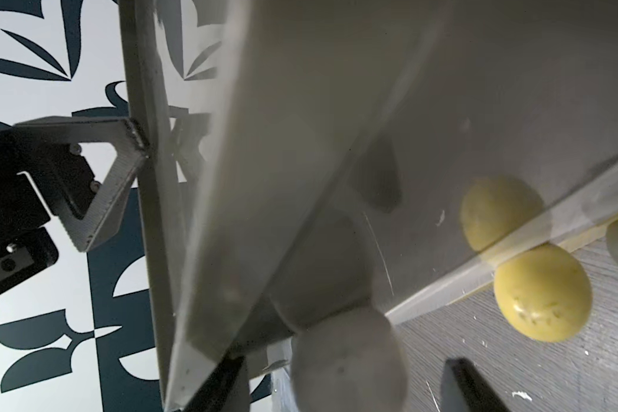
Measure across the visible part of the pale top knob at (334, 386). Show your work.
Actual size ≈ 2.6 cm
Opposite edges: (295, 403), (405, 358)
Size in the image = √((405 - 295)² + (403 - 358)²) = 119 px
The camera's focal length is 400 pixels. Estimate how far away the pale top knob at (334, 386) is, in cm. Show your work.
Distance = focal length × actual size / size in the image = 400 × 2.6 / 119 = 8.7 cm
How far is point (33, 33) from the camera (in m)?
0.59
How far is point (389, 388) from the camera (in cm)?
8.7
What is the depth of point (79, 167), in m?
0.20
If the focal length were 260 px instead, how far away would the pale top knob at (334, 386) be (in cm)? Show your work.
Distance = focal length × actual size / size in the image = 260 × 2.6 / 119 = 5.7 cm
